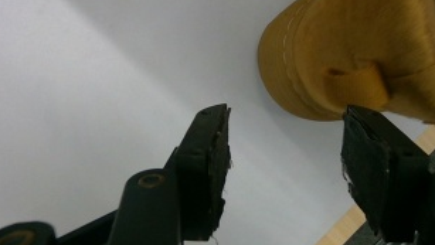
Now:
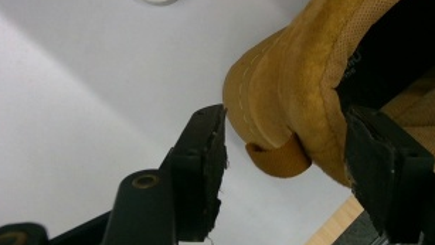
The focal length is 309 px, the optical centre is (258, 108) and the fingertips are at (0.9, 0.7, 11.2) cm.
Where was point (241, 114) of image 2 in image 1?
[284, 68]
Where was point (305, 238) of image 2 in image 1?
[336, 218]
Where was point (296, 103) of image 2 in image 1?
[388, 15]
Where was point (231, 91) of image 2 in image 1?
[272, 46]
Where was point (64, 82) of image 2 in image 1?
[88, 37]
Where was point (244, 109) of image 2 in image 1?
[288, 63]
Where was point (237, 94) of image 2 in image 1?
[280, 47]
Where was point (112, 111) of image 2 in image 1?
[139, 70]
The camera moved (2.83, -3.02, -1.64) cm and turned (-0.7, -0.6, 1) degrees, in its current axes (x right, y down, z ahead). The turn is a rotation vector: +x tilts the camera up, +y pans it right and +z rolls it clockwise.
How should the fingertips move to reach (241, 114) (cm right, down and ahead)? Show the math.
Same point in image 1: (284, 68)
Lens distortion: small
Corrected for the turn = (284, 68) rotated by (0.7, 0.6, -1) degrees = (287, 64)
Disparity in y = 64 - 114 = -50 px
Pixels from centre = 64 - 108 = -44 px
Depth = (focal length · move down - pixels from centre · move ahead) / disparity = (309 · (-3.02) - (-44) · (-1.64)) / (-50) = (-933.18 - 72.16) / (-50) = -1005.34 / (-50) = 20.1 cm
Right of the camera = (x - centre x) · depth / focal length = (241 - 258) · 20.1 / 309 = -1.1 cm
Down from the camera = (y - centre y) · depth / focal length = (114 - 108) · 20.1 / 309 = 0.4 cm
Offset = (right, down, depth) - fingertips = (-1.1, 0.4, 20.1) - (0.9, 0.7, 11.2) = (-2.0, -0.3, 8.9) cm
Between the fingers? no
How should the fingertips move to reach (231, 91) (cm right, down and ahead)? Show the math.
Same point in image 1: (272, 46)
Lens distortion: small
Corrected for the turn = (272, 46) rotated by (0.7, 0.6, -1) degrees = (274, 42)
Disparity in y = 42 - 91 = -49 px
Pixels from centre = 42 - 108 = -66 px
Depth = (focal length · move down - pixels from centre · move ahead) / disparity = (309 · (-3.02) - (-66) · (-1.64)) / (-49) = (-933.18 - 108.24) / (-49) = -1041.42 / (-49) = 21.3 cm
Right of the camera = (x - centre x) · depth / focal length = (231 - 258) · 21.3 / 309 = -1.9 cm
Down from the camera = (y - centre y) · depth / focal length = (91 - 108) · 21.3 / 309 = -1.2 cm
Offset = (right, down, depth) - fingertips = (-1.9, -1.2, 21.3) - (0.9, 0.7, 11.2) = (-2.8, -1.9, 10.1) cm
Between the fingers? no
